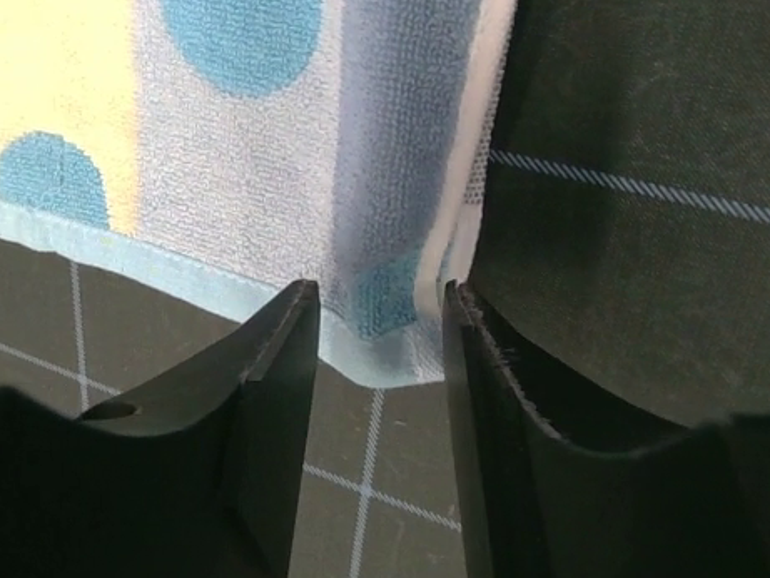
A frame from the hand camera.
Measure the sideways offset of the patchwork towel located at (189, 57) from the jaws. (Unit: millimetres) 46 to the left
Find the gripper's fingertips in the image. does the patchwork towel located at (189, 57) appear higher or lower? higher
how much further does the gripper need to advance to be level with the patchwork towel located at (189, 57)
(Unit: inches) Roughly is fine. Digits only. 2
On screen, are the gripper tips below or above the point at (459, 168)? below
